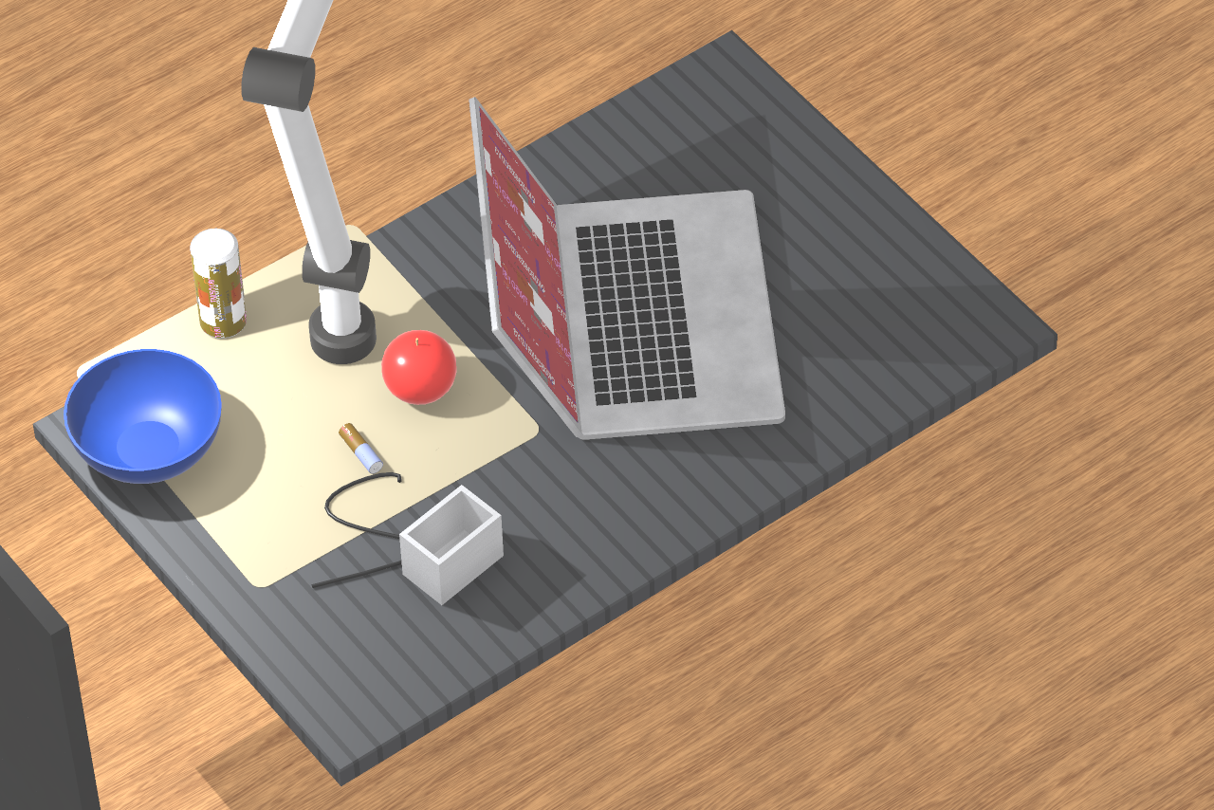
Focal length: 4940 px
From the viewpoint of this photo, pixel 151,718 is 601 cm away.
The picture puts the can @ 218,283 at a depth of 545 cm.
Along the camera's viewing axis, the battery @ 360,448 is 541 cm out.
